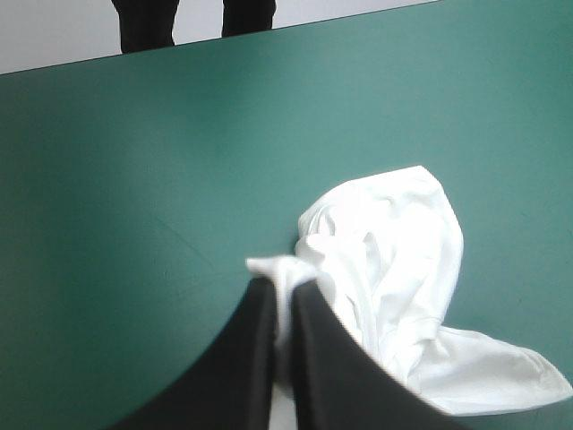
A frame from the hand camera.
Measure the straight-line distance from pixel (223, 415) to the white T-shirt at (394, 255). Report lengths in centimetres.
38.7
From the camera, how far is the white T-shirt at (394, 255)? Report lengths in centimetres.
42.9
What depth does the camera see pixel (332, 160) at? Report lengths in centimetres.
51.2
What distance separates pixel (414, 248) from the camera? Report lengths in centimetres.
43.8
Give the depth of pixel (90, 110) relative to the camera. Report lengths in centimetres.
51.3
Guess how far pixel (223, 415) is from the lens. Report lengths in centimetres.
6.1
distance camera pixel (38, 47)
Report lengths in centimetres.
162.0
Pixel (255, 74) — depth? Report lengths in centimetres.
56.8
